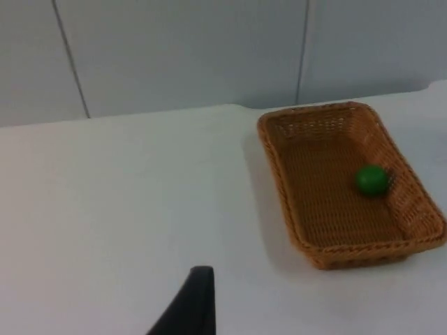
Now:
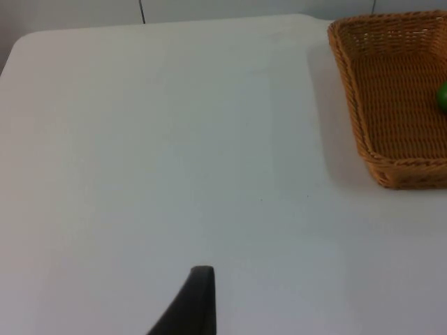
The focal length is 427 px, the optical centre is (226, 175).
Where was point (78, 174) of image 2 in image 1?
[23, 281]
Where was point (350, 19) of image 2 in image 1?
[276, 113]
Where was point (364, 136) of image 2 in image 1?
[294, 225]
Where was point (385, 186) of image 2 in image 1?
[318, 268]
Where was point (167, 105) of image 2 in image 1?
[112, 200]
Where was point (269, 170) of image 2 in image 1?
[213, 261]
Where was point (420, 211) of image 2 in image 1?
[350, 291]
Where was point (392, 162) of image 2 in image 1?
[321, 250]
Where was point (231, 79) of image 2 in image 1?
[173, 171]
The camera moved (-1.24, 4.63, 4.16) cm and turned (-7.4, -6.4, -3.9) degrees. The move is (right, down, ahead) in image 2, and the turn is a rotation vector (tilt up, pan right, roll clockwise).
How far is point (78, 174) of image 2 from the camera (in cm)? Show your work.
In image 1: (23, 281)
Lens distortion: small
Corrected for the turn = (23, 281) rotated by (7.4, 6.4, 3.9) degrees = (78, 209)
Parallax in y = 209 − 174 = 35 px
Pixels from centre = 209 − 175 = 34 px
Depth = (focal length × move down − pixels from centre × move ahead) / parallax = (427 × 4.63 − 34 × 4.16) / 35 = (1977.01 − 141.44) / 35 = 1835.57 / 35 = 52.4 cm
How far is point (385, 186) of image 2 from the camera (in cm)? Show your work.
In image 1: (318, 268)
Lens distortion: small
Corrected for the turn = (318, 268) rotated by (7.4, 6.4, 3.9) degrees = (362, 221)
Parallax in y = 221 − 186 = 35 px
Pixels from centre = 221 − 175 = 46 px
Depth = (focal length × move down − pixels from centre × move ahead) / parallax = (427 × 4.63 − 46 × 4.16) / 35 = (1977.01 − 191.36) / 35 = 1785.65 / 35 = 51.0 cm
